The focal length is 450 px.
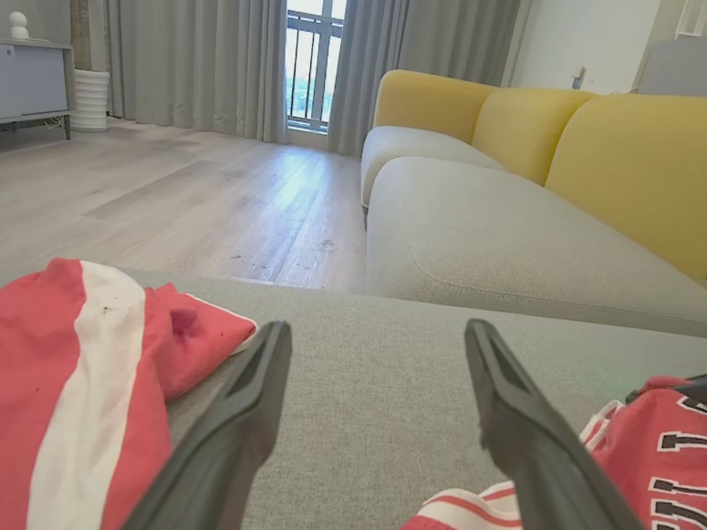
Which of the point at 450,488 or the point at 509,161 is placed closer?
the point at 450,488

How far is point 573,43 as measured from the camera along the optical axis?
226.1 cm

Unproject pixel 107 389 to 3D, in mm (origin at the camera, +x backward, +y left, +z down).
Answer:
(-215, 119, 60)

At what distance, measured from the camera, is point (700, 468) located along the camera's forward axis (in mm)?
201

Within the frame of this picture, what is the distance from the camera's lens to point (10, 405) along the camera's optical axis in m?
0.204

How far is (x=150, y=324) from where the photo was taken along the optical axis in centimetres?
26.1

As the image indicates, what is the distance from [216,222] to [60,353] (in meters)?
1.519

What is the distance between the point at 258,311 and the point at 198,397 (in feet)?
0.405

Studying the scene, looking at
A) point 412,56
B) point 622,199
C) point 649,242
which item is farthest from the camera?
point 412,56

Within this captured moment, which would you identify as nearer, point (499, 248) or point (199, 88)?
point (499, 248)

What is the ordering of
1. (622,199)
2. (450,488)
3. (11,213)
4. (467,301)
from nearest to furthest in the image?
(450,488) → (467,301) → (622,199) → (11,213)

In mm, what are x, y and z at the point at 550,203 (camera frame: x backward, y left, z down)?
(-1153, -514, -160)

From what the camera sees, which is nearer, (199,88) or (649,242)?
(649,242)

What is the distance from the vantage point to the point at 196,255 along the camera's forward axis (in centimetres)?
138.3

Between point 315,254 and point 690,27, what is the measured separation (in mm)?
1544

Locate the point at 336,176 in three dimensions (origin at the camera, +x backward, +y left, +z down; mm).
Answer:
(-2797, 103, -541)

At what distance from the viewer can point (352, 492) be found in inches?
8.41

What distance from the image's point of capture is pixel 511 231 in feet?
2.590

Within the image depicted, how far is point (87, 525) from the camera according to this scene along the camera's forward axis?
0.158 m

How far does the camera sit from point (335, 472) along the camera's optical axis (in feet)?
0.735

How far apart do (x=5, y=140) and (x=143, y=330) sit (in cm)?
283.1

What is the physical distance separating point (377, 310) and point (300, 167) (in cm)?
258.3

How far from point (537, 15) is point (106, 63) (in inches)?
118.57
